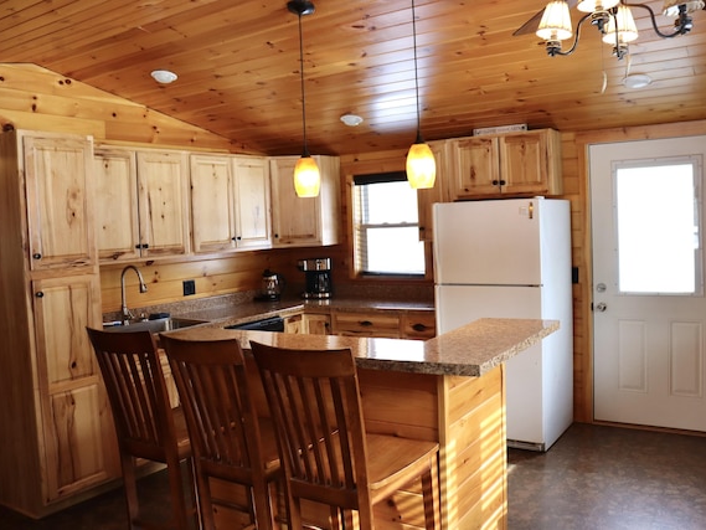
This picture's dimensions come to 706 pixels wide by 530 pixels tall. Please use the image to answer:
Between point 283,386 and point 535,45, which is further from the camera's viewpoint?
point 535,45

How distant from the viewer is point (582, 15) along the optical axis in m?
2.92

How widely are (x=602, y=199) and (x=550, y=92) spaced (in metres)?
0.98

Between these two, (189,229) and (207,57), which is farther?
(189,229)

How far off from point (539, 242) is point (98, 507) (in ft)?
9.65

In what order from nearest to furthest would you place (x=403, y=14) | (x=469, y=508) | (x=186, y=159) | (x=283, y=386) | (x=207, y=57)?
1. (x=283, y=386)
2. (x=469, y=508)
3. (x=403, y=14)
4. (x=207, y=57)
5. (x=186, y=159)

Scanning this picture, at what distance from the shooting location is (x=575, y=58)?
339cm

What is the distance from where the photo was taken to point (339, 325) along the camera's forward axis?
4.82 meters

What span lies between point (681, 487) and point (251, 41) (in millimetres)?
3326

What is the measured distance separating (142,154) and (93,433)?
171 cm

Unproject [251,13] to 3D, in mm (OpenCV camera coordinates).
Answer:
(-495, -1226, 3185)

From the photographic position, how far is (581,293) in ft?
14.8

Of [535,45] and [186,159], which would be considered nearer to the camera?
[535,45]

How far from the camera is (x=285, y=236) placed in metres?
5.12

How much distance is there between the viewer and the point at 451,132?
4.64m

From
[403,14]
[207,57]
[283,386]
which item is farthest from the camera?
[207,57]

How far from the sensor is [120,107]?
4.37 metres

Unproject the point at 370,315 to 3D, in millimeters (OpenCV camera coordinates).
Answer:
(125, 364, 4679)

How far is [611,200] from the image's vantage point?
4400 mm

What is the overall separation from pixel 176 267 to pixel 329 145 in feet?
4.96

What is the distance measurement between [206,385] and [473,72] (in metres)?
2.40

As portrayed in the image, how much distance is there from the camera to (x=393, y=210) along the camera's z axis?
17.0ft

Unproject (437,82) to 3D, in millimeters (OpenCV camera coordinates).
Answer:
(498, -1075, 3847)
